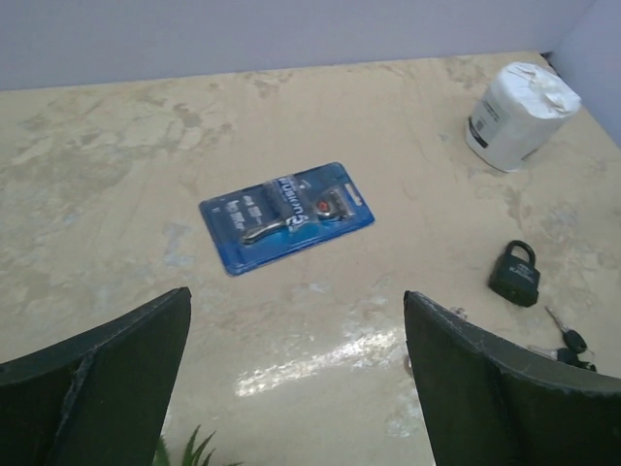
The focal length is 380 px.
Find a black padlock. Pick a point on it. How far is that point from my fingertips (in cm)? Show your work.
Where the fingertips would meet: at (295, 298), depth ≈ 14.8 cm
Black padlock: at (514, 279), depth ≈ 45.3 cm
Ahead = object depth - fingertip depth = 45.3 - 14.8 = 30.5 cm
Right of the fingertips ≈ 24.7 cm
Down from the fingertips ≈ 2.7 cm
Straight-line distance = sqrt(ahead^2 + right^2 + down^2) = sqrt(30.5^2 + 24.7^2 + 2.7^2) = 39.3 cm
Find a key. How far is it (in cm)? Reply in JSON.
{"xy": [572, 339], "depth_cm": 45.4}
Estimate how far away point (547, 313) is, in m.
0.472
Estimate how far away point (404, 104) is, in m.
0.605
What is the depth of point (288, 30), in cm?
53.9
